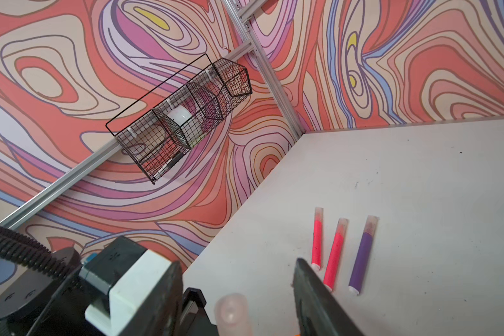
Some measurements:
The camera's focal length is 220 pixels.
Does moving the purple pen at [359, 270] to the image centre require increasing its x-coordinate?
No
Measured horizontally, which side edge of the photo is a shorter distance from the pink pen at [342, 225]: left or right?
Right
